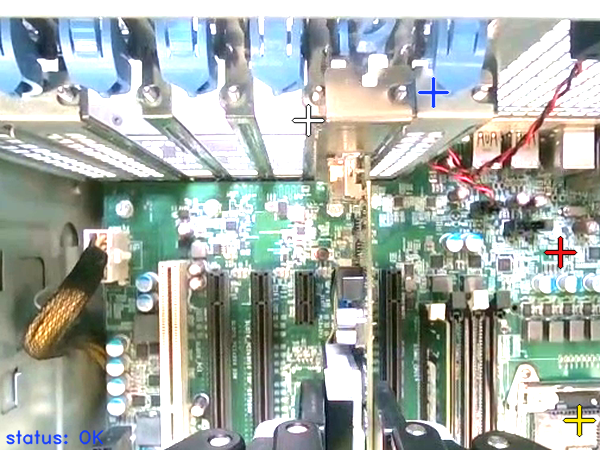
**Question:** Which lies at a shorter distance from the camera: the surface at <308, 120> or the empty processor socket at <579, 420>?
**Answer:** the surface at <308, 120>

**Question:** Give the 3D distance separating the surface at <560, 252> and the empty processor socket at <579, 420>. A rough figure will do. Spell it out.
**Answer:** three inches

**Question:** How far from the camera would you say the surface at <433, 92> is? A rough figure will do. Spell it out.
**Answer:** five inches

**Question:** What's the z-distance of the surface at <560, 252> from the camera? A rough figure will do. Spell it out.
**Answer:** nine inches

